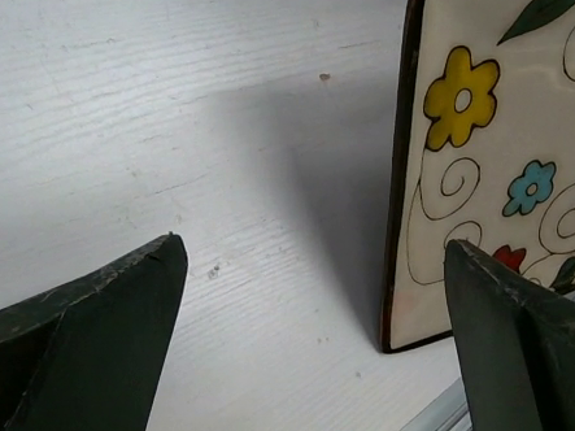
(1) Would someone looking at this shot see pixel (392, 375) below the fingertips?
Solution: yes
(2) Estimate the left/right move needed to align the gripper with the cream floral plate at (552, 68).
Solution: 10.8 cm to the right
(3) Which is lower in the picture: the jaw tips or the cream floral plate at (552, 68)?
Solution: the jaw tips
